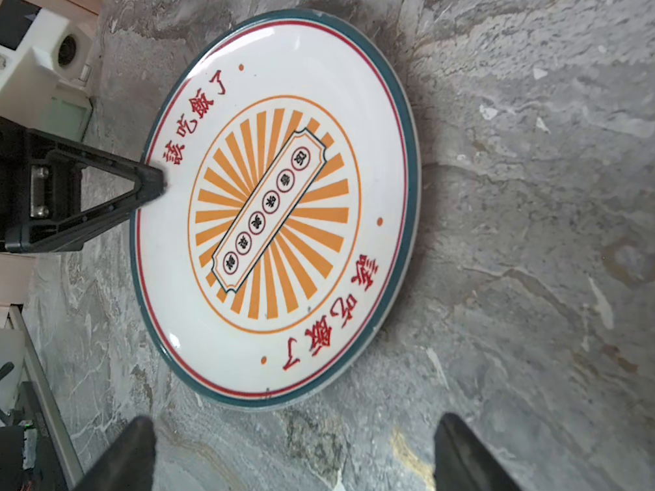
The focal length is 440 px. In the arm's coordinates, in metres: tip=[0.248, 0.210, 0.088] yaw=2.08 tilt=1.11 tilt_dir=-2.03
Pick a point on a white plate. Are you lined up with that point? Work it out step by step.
White plate: pixel (272, 242)
Spot straight below the gripper: (286, 439)
Offset right in the image ≈ -0.086 m
Offset up in the image ≈ 0.068 m
Image right, in the arm's axes = (cos(yaw), sin(yaw)) = (cos(2.08), sin(2.08)) = (-0.487, 0.873)
Image up, in the arm's axes = (-sin(yaw), cos(yaw)) = (-0.873, -0.487)
Move = offset right × image right + offset up × image up = -0.086 × (-0.487, 0.873) + 0.068 × (-0.873, -0.487) = (-0.017, -0.108) m
New position = tip + move = (0.248, 0.210) + (-0.017, -0.108) = (0.231, 0.102) m
Length of the move = √((-0.017)² + (-0.108)²) = 0.109 m
Lined up (within 0.02 m)? 0.109 ≥ 0.02, so no
